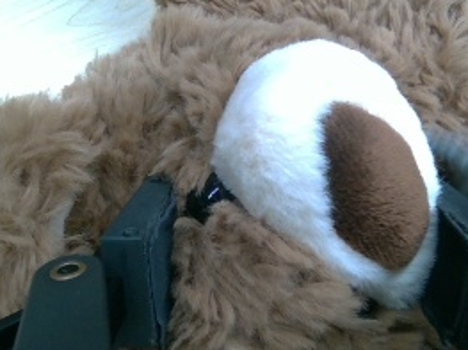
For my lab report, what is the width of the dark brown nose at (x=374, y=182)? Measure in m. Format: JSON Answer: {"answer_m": 0.021}
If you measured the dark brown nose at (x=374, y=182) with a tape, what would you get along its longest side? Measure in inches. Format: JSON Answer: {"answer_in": 1.4}
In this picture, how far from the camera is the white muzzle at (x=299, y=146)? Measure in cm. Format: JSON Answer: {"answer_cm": 8.3}
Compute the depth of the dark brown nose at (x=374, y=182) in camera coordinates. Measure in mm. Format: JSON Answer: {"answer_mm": 81}
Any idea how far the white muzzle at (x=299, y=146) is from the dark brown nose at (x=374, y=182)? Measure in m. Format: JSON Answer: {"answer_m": 0.017}
